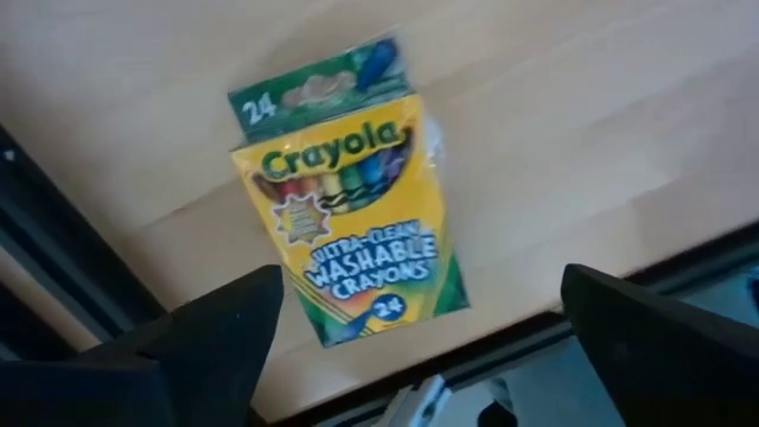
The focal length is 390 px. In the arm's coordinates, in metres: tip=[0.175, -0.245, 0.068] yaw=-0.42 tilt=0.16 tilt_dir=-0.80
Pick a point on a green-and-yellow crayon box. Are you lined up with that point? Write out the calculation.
Green-and-yellow crayon box: pixel (340, 179)
Where the gripper would land: (393, 223)
Gap right in the picture ≈ -0.019 m
Gap up in the picture ≈ 0.018 m
Picture right, in the arm's axes = (cos(yaw), sin(yaw)) = (cos(-0.42), sin(-0.42)) = (0.913, -0.408)
Picture up, in the arm's axes = (-sin(yaw), cos(yaw)) = (0.408, 0.913)
Move = gap right * picture right + gap up * picture up = -0.019 * (0.913, -0.408) + 0.018 * (0.408, 0.913) = (-0.010, 0.024) m
New position = tip + move = (0.175, -0.245) + (-0.010, 0.024) = (0.165, -0.221) m
Distance to move = sqrt((-0.010)^2 + 0.024^2) = 0.026 m
Lined up (within 0.02 m)? 0.026 >= 0.02, so no
